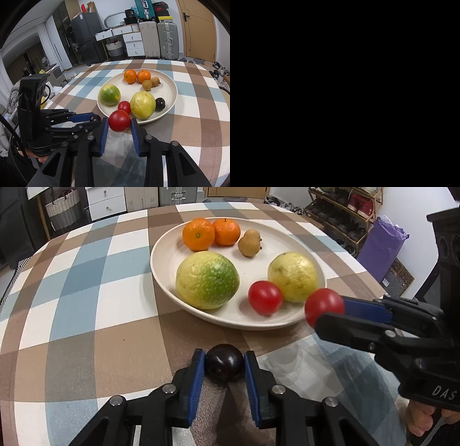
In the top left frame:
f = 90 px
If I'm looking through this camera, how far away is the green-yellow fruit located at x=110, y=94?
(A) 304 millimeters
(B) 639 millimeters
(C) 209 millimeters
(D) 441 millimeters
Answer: C
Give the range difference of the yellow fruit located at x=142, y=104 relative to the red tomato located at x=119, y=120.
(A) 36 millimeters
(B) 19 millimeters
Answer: A
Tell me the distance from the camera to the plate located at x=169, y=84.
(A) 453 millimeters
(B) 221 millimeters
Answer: B
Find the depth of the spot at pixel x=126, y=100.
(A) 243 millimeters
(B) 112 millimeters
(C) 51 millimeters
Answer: A
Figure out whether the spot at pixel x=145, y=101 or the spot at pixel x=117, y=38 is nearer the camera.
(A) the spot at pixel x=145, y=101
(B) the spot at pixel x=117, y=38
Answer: A
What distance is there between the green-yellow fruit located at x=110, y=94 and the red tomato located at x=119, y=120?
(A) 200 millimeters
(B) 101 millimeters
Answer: B
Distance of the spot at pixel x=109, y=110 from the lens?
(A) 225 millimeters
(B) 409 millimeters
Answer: A
